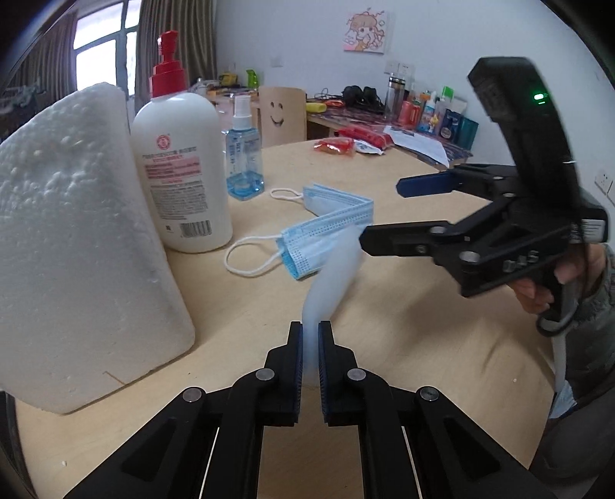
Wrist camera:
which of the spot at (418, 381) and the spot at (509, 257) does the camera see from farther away the spot at (418, 381)
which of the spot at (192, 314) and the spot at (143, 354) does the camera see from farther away the spot at (192, 314)
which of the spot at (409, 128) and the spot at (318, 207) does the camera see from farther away the spot at (409, 128)
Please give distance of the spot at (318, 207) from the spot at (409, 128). 31.3 in
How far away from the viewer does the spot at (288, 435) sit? 4.4 in
